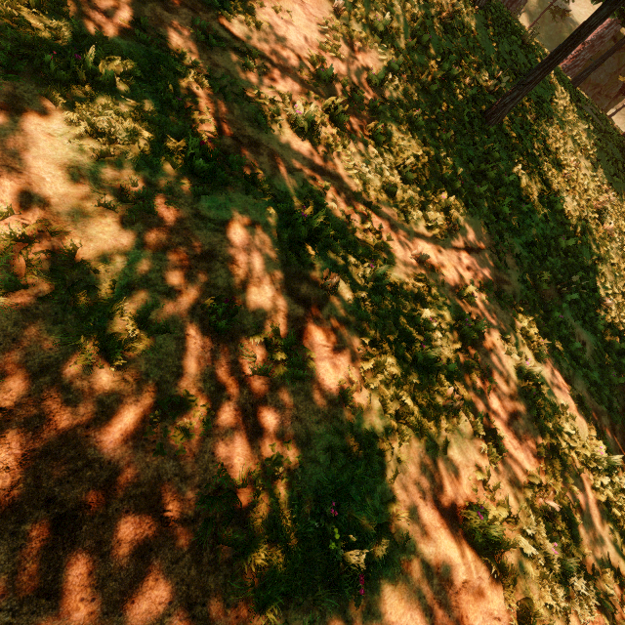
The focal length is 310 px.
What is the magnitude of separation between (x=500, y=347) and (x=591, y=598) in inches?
173

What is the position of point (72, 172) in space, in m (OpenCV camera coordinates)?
(-3.11, -1.82, 4.05)

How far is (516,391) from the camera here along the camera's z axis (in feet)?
21.8

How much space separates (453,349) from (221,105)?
6.69 meters

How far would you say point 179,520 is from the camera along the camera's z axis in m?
3.09

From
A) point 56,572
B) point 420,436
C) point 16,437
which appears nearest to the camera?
point 56,572

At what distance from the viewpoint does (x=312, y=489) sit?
383 cm

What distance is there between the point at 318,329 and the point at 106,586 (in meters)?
3.58

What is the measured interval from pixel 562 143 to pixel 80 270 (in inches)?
756

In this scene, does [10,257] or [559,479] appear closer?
[10,257]

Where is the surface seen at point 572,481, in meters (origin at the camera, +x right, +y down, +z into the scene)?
(5.11, 3.33, 6.14)

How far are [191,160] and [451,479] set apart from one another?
6.62 metres

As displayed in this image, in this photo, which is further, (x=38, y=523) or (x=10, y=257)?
(x=10, y=257)

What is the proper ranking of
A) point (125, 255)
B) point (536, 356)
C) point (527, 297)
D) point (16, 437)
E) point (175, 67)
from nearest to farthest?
point (16, 437)
point (125, 255)
point (175, 67)
point (536, 356)
point (527, 297)

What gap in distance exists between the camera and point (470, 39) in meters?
12.7

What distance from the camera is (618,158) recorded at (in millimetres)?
15742

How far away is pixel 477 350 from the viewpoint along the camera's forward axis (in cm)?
670

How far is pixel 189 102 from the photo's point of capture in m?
5.78

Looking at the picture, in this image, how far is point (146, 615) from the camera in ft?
8.89

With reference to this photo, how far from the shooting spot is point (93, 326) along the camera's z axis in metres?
3.44

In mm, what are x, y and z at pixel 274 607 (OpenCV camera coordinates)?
(-380, 2984, 3156)

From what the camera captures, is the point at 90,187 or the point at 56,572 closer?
the point at 56,572

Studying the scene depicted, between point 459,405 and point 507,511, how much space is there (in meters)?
1.78
